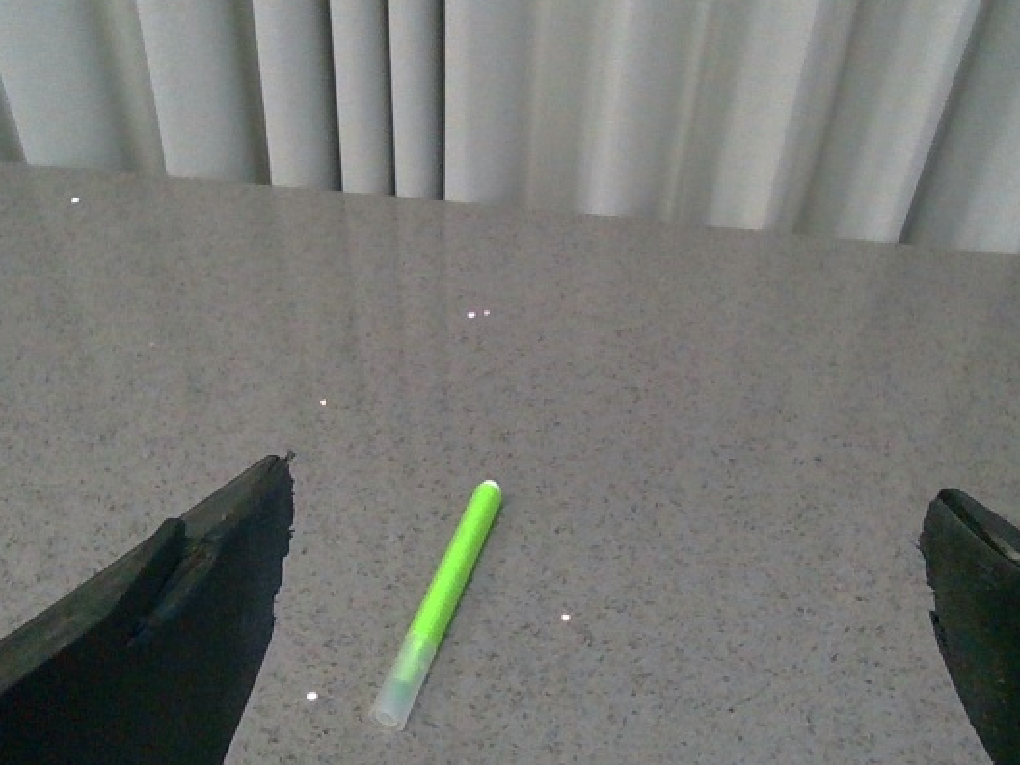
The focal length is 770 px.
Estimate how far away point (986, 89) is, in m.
0.649
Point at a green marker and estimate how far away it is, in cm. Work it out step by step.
Pixel: (442, 600)
Opposite edges: (383, 726), (496, 483)
Apparent size = sqrt((496 - 383)**2 + (726 - 483)**2) = 268 px
True size ~ 13.0 cm
Distance from the camera = focal length * true size / apparent size = 770 * 13.0 / 268 = 37.4 cm
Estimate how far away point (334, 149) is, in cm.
72.1
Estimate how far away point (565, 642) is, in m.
0.342
